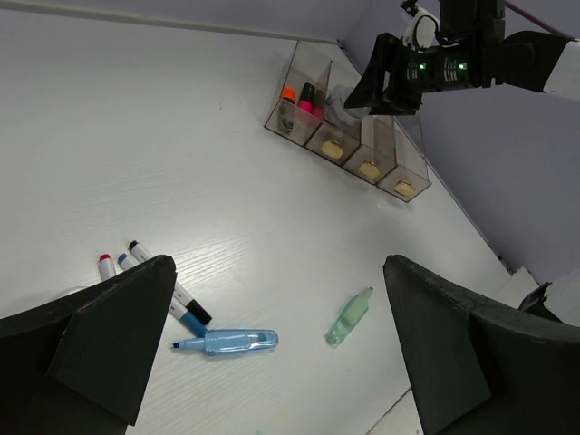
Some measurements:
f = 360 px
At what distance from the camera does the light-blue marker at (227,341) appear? Approximately 380 mm
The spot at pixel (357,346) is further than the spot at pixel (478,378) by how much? Approximately 395 mm
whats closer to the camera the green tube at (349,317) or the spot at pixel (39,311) The spot at pixel (39,311)
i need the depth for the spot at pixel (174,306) Approximately 376 mm
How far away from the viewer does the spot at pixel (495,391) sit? Approximately 70 mm
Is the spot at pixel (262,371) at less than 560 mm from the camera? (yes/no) Yes
